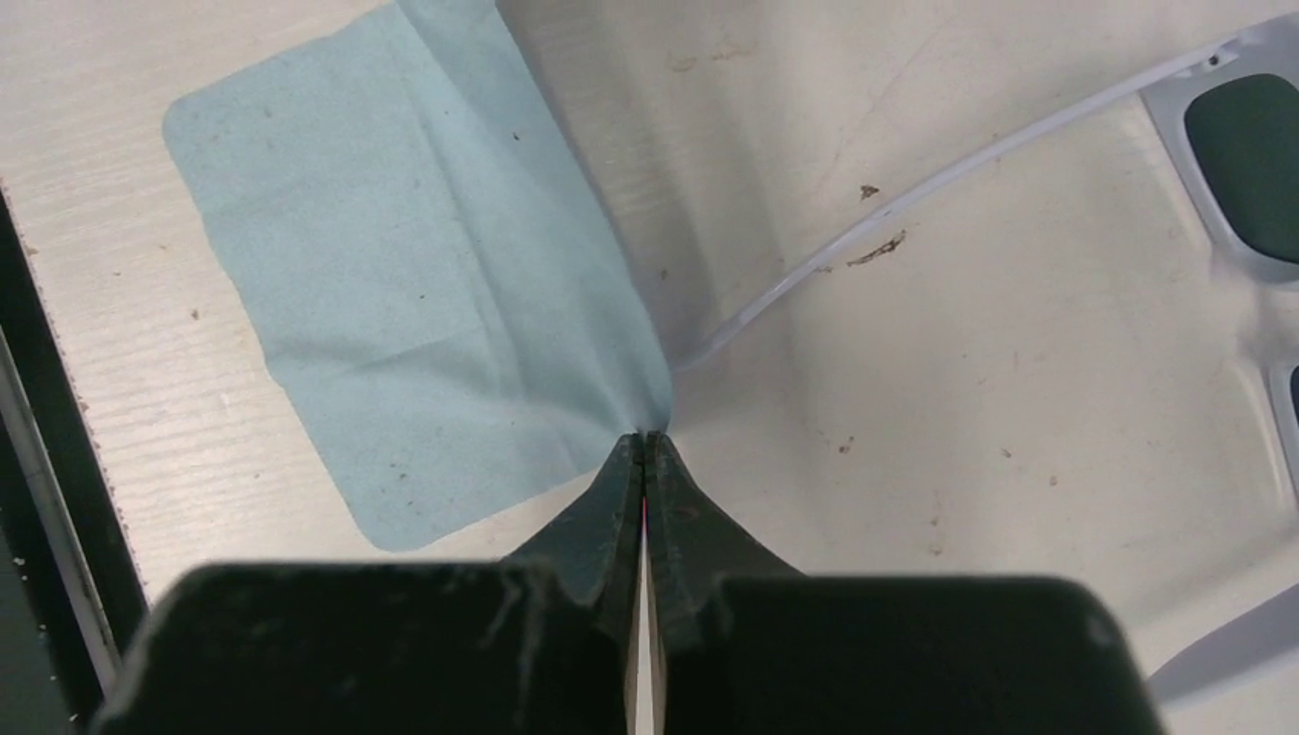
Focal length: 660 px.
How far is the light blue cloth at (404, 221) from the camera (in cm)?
18.0
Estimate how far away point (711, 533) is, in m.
0.088
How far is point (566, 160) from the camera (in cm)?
17.8
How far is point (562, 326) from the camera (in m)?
0.184
